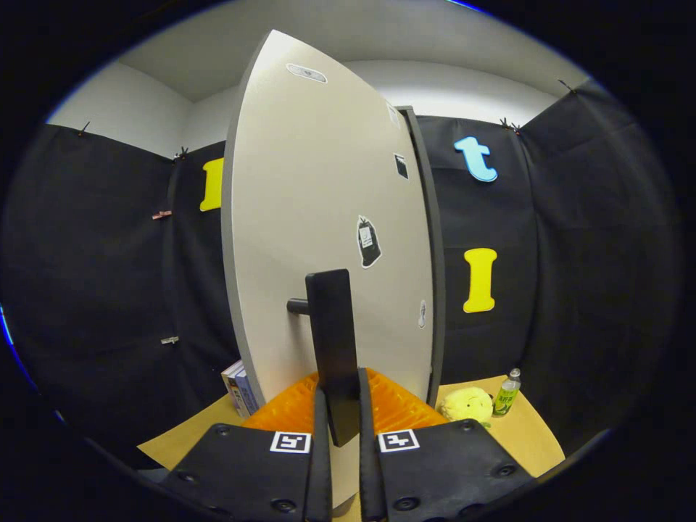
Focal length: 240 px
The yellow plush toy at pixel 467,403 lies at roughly 20.2 inches from the camera.
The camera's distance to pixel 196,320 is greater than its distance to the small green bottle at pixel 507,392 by 14.7 inches.
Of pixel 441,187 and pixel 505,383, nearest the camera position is pixel 505,383.
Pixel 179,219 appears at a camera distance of 33.7 inches.
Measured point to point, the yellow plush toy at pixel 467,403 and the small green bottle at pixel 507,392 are 4.9 inches apart.
